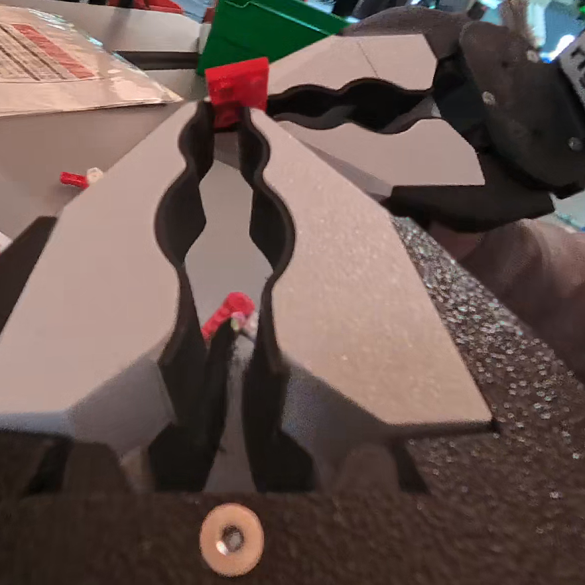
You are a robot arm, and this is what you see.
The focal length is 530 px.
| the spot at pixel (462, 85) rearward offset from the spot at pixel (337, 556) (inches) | 5.7 |
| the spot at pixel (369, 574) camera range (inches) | 2.2 |
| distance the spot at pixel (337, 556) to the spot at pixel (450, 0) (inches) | 120.3 |
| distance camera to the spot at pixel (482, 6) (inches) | 90.5 |
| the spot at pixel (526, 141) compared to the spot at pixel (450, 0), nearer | spot at pixel (526, 141) |
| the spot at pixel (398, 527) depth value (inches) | 2.3 |
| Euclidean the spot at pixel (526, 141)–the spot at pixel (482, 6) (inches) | 101.3 |
